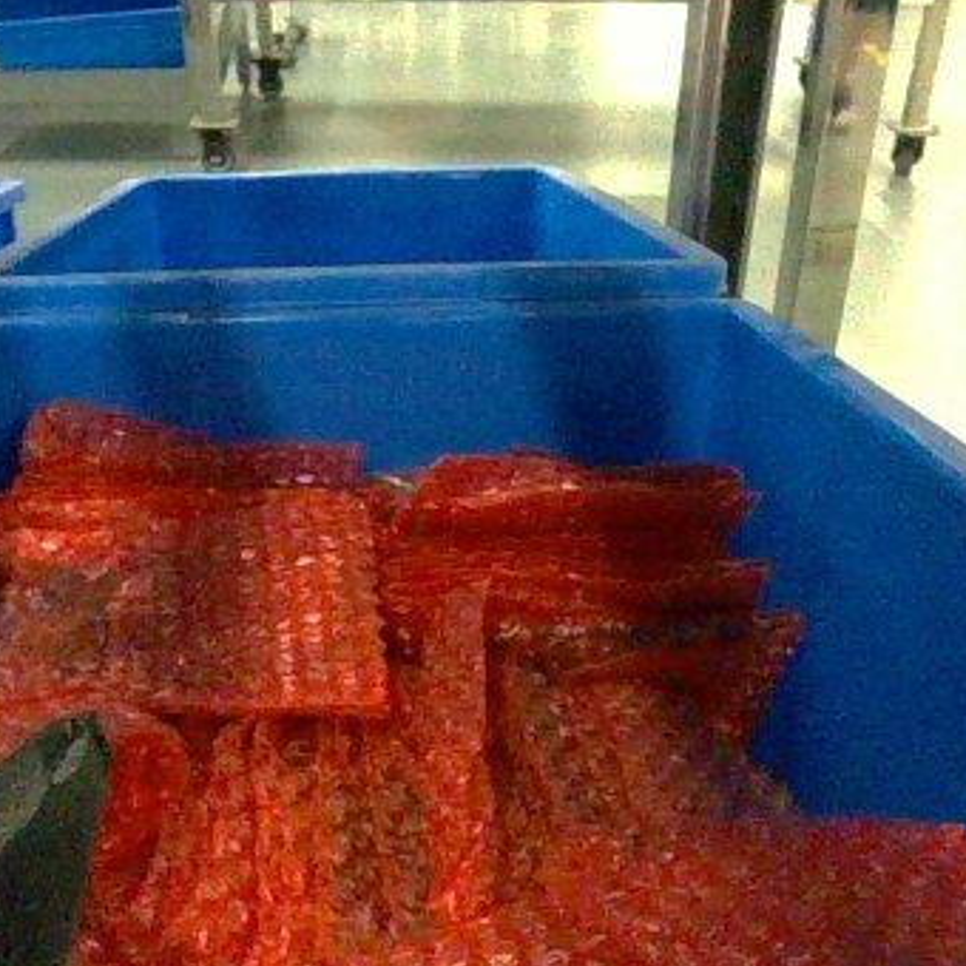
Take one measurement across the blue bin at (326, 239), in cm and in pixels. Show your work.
Actual size ≈ 35.0 cm
Edges: (13, 249), (669, 230)
Size in pixels = √((669 − 13)² + (249 − 230)²) = 656 px
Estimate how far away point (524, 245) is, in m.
0.97
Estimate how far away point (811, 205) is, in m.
0.78
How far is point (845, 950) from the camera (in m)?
0.24
